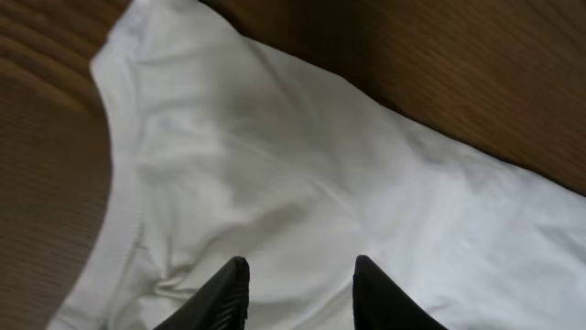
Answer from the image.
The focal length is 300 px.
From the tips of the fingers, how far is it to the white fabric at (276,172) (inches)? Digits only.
4.0
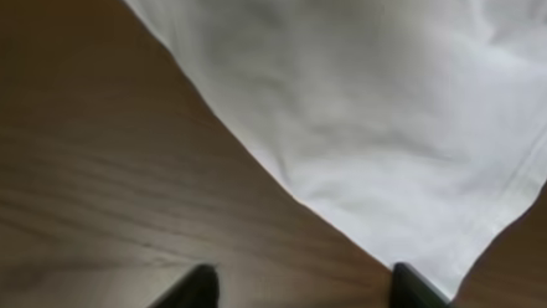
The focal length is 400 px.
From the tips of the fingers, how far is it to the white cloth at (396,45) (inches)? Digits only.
5.8
